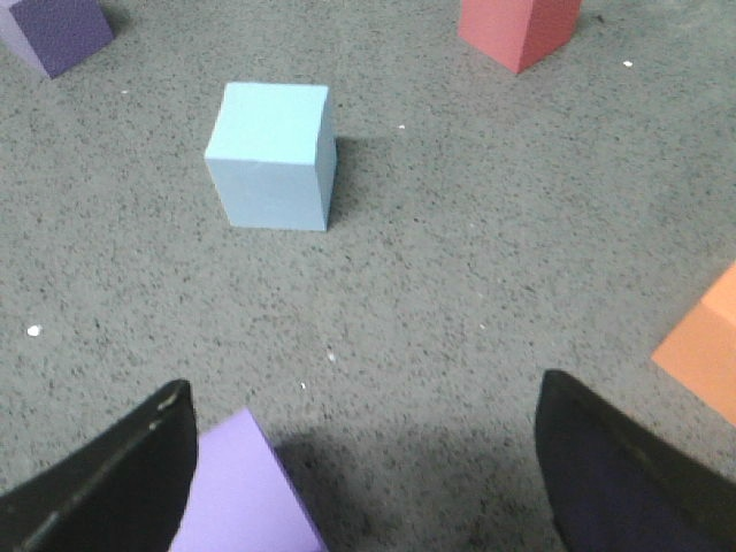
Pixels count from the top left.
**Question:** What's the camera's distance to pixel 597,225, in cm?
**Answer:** about 34.2 cm

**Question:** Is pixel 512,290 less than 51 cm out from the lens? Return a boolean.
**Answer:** true

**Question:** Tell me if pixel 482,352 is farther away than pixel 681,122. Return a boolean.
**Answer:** false

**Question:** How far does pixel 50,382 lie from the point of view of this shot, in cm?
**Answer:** about 30.0 cm

